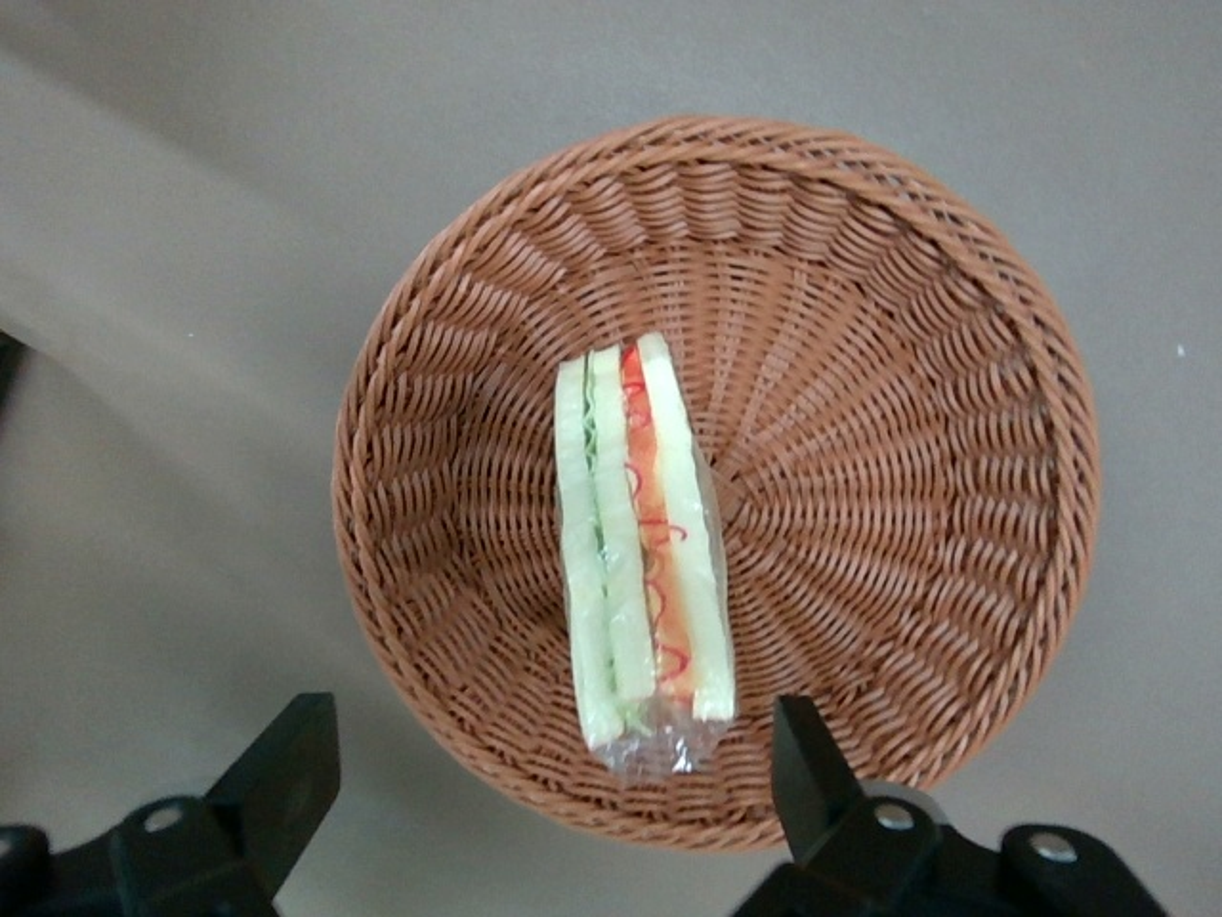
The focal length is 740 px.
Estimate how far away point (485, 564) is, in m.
0.340
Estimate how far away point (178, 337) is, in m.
0.337
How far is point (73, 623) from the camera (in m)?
0.374
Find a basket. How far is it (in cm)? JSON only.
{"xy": [881, 367], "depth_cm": 30.6}
